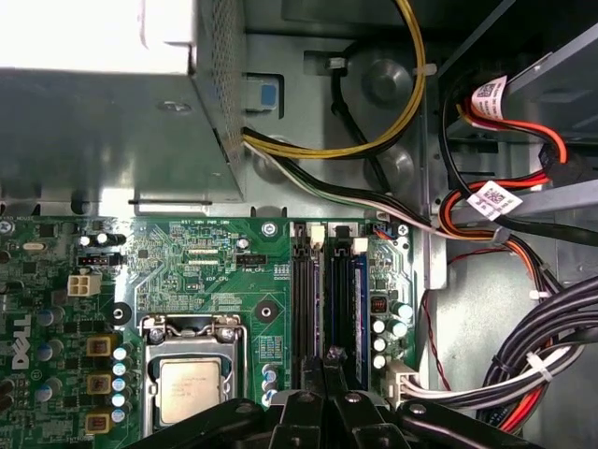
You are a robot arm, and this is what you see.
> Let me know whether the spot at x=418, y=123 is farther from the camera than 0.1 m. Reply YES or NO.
YES
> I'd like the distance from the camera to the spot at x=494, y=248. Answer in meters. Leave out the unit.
0.222
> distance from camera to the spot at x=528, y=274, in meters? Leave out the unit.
0.176
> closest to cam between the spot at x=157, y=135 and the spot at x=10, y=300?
spot at x=157, y=135
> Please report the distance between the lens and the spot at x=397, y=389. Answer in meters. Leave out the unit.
0.176
